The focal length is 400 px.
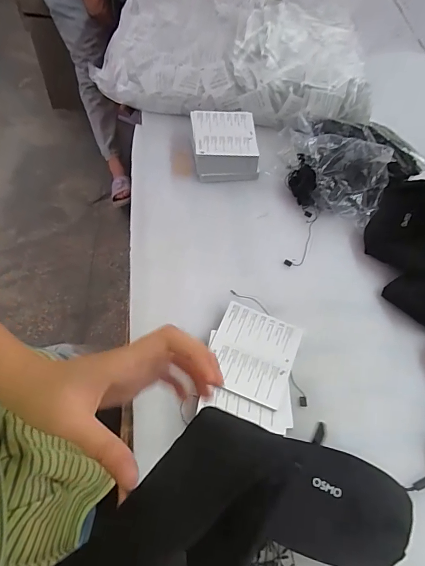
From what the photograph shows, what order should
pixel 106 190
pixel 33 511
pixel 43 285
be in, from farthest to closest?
pixel 106 190 > pixel 43 285 > pixel 33 511

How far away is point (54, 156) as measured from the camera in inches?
70.59

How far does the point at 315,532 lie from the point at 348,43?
0.701 metres

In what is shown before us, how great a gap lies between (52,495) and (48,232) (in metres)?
1.357

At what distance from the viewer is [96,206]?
4.979 feet

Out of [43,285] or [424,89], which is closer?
[424,89]

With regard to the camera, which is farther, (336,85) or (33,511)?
(336,85)

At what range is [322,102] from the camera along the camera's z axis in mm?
612

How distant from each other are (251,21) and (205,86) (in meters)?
0.130

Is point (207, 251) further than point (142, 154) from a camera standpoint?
No

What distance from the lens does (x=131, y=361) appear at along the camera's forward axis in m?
0.262

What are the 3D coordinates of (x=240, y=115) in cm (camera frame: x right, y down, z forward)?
(4.3, -25.7, 60.8)

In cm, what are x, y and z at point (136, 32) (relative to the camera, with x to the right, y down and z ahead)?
(-12.9, -42.4, 67.1)

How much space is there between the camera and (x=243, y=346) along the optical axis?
0.436m

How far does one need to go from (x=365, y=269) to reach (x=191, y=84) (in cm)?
37.9

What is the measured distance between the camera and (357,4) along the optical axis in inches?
36.66

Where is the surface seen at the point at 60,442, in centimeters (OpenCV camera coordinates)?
(-13.3, 13.9, 34.4)

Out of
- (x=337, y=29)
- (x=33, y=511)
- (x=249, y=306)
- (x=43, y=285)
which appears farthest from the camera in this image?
(x=43, y=285)

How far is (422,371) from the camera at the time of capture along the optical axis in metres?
0.445

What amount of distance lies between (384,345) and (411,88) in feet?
1.607

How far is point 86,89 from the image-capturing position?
1.457 meters

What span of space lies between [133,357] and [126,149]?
148.3 centimetres

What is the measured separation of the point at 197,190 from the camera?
1.917 feet
